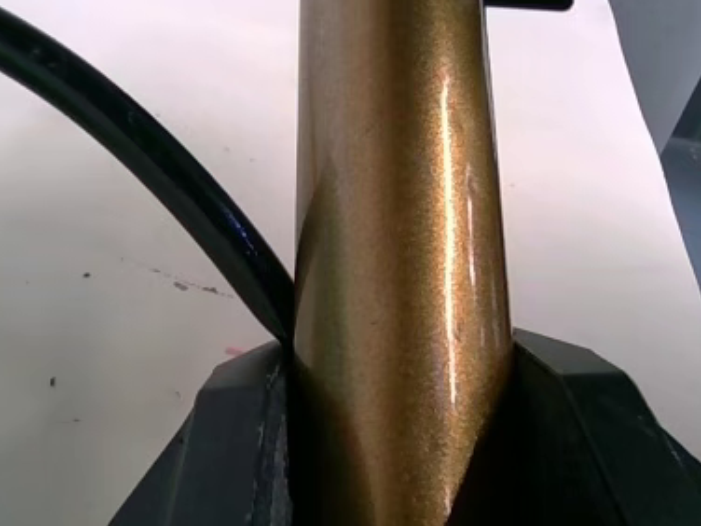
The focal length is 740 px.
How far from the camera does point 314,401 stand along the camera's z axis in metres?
0.08

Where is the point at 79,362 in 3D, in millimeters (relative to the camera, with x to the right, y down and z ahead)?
(-65, 24, 173)

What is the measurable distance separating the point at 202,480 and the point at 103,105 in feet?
0.17

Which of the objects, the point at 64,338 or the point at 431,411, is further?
the point at 64,338

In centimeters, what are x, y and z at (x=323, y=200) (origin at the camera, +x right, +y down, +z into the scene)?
(-0.4, -0.8, 9.3)

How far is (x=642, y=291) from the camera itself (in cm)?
25.3

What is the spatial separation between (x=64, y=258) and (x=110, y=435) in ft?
0.20

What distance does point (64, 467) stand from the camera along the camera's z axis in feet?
0.49

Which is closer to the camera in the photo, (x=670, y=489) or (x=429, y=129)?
(x=670, y=489)

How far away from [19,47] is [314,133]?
3.9 cm

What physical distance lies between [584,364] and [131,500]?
0.05 m

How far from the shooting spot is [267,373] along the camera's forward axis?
0.272 ft

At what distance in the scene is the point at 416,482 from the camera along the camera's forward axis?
0.243 feet

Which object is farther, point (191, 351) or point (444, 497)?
point (191, 351)

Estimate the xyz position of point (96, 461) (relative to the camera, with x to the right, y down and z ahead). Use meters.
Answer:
(-0.055, 0.042, 0.154)

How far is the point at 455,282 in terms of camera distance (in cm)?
8.4

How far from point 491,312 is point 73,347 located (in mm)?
124

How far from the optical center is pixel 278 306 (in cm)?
9.7

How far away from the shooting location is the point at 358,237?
0.09 metres

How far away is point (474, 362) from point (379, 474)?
0.052 ft

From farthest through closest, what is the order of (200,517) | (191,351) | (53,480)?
(191,351) > (53,480) > (200,517)

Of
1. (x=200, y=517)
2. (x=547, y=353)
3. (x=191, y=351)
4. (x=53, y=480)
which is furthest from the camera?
(x=191, y=351)

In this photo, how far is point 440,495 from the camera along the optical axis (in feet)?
0.24
